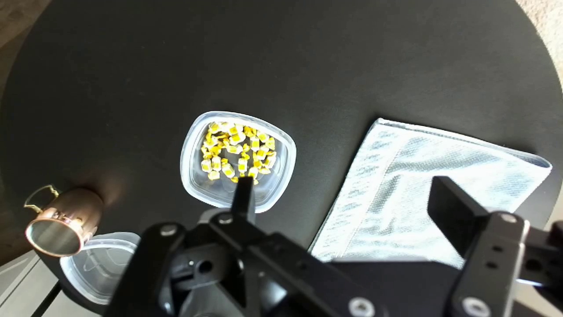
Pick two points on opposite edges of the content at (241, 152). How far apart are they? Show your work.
Physical span ≈ 12.7 cm
Opposite edges: (201, 149), (275, 156)
Span in pixels = √((275 - 201)² + (156 - 149)²) = 74 px
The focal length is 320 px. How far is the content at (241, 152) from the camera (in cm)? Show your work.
Depth = focal length × physical span / span in pixels = 320 × 12.7 / 74 = 54.9 cm
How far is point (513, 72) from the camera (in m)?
0.493
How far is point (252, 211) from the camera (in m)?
0.141
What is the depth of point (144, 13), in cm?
44.9
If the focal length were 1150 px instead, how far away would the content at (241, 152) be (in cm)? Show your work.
Depth = focal length × physical span / span in pixels = 1150 × 12.7 / 74 = 197.4 cm
